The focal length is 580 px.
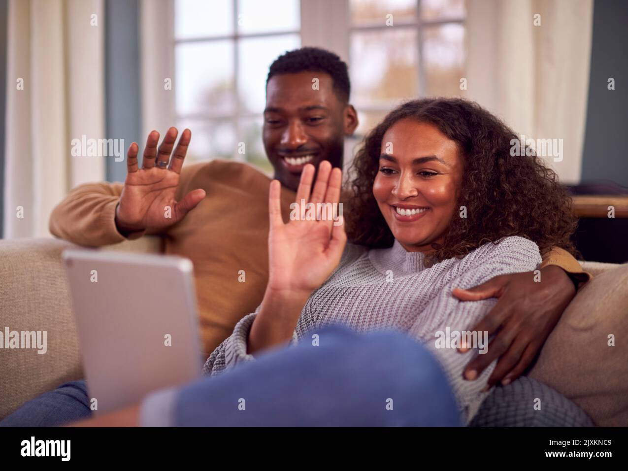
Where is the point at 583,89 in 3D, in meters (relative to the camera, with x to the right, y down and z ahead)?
(1.06, -0.57, 2.28)

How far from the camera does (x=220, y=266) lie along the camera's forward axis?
62.1 inches

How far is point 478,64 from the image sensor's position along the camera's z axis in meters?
2.51

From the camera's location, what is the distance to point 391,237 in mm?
1550

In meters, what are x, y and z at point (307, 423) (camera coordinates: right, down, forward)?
(-0.01, 0.23, 0.71)

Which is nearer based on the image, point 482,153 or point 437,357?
point 437,357

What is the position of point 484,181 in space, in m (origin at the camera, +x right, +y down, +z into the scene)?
(0.38, -0.12, 1.28)

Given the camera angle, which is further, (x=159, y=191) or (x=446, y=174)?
(x=159, y=191)

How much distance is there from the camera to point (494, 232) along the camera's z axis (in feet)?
4.18

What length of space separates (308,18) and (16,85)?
1.42 metres

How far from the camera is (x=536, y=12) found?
235 centimetres

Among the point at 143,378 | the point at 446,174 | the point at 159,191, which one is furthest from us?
the point at 159,191

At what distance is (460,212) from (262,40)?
192 centimetres

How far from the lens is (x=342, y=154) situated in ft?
6.11

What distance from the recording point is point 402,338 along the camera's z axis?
738mm

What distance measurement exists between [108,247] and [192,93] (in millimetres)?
1624

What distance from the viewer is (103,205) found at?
153 cm

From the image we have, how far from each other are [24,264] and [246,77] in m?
1.82

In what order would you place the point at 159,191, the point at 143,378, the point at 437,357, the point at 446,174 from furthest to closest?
the point at 159,191
the point at 446,174
the point at 437,357
the point at 143,378

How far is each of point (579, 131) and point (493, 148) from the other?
116cm

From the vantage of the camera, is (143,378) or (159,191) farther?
(159,191)

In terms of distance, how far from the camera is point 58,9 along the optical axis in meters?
2.78

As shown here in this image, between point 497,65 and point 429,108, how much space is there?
1.31m
